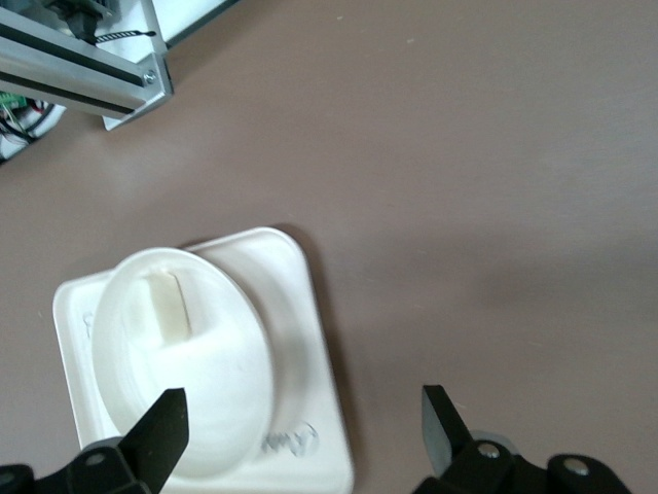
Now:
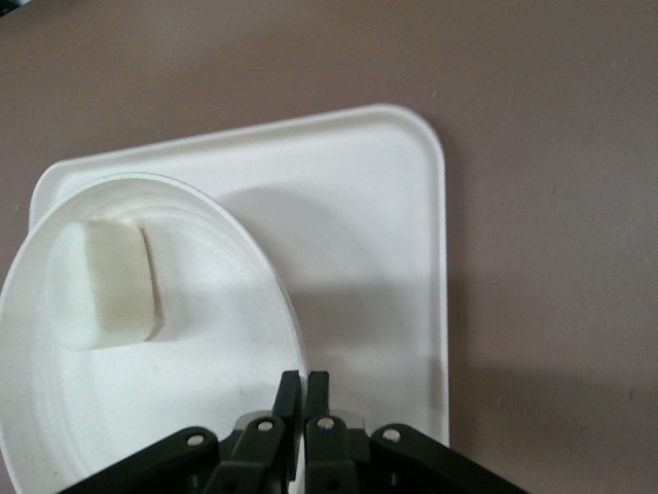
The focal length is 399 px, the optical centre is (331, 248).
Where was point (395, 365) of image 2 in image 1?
[305, 384]
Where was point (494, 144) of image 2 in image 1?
[332, 240]
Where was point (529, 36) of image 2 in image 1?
[338, 170]
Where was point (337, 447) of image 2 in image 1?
on the gripper
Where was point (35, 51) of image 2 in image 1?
[28, 196]
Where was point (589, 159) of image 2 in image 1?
[383, 245]
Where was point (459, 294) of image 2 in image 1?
[331, 335]
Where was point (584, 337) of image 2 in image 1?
[399, 351]
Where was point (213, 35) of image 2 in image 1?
[150, 178]
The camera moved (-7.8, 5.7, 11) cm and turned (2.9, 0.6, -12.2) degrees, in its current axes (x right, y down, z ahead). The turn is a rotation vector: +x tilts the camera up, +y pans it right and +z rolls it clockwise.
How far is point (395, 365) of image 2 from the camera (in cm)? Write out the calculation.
Same point in image 1: (305, 384)
Lens distortion: small
With the camera's turn undone = (305, 384) rotated by (-2.9, -0.6, 12.2) degrees = (269, 398)
Parallax in x = 269 − 395 = -126 px
Pixels from centre = 269 − 331 = -62 px
Depth = (focal length × move right − pixels from centre × move ahead) / parallax = (399 × (-7.8) − (-62) × 11) / (-126) = (-3112.2 − (-682)) / (-126) = -2430.2 / (-126) = 19.3 cm
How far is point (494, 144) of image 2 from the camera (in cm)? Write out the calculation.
Same point in image 1: (332, 240)
Lens distortion: small
With the camera's turn undone = (332, 240) rotated by (-2.9, -0.6, 12.2) degrees = (327, 260)
Parallax in x = 327 − 494 = -167 px
Pixels from centre = 327 − 331 = -4 px
Depth = (focal length × move right − pixels from centre × move ahead) / parallax = (399 × (-7.8) − (-4) × 11) / (-167) = (-3112.2 − (-44)) / (-167) = -3068.2 / (-167) = 18.4 cm
